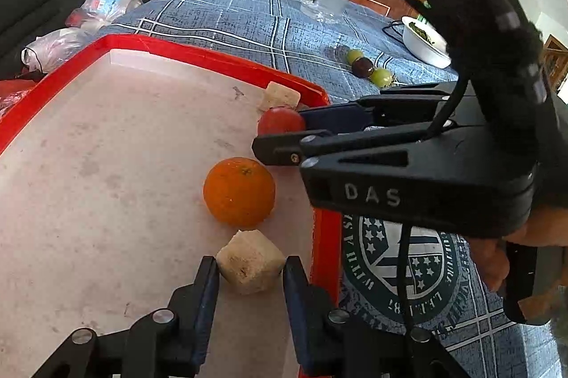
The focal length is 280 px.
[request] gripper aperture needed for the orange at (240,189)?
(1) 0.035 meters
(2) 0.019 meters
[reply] 1
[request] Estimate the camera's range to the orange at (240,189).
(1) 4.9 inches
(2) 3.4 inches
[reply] 1
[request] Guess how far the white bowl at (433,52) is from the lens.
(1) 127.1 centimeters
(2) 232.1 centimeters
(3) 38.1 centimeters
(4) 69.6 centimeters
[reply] 3
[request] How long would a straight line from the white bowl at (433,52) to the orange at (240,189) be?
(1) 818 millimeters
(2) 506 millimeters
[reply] 2
